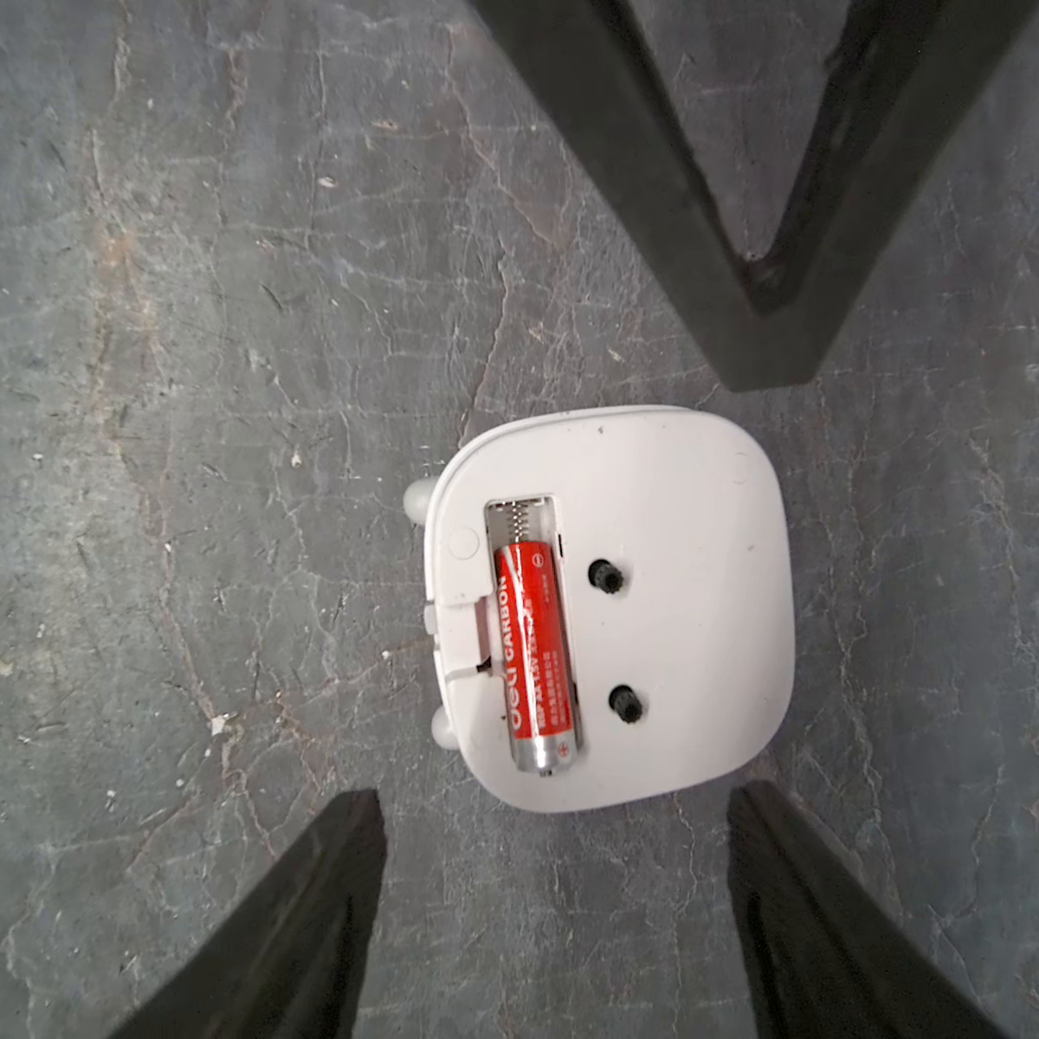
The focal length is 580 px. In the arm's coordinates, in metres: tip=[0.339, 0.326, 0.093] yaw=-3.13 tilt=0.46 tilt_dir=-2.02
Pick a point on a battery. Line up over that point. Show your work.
Battery: at (540, 708)
Where the gripper would land: (518, 724)
Offset right in the picture ~ 0.005 m
Offset up in the picture ~ 0.004 m
Picture right, in the arm's axes = (cos(yaw), sin(yaw)) = (cos(-3.13), sin(-3.13)) = (-1.000, -0.012)
Picture up, in the arm's axes = (-sin(yaw), cos(yaw)) = (0.012, -1.000)
Move = offset right * picture right + offset up * picture up = 0.005 * (-1.000, -0.012) + 0.004 * (0.012, -1.000) = (-0.005, -0.004) m
Goal = tip + move = (0.339, 0.326) + (-0.005, -0.004) = (0.334, 0.322) m
Distance to move = sqrt((-0.005)**2 + (-0.004)**2) = 0.006 m
Already lined up (within 0.02 m)? 0.006 < 0.02, so yes
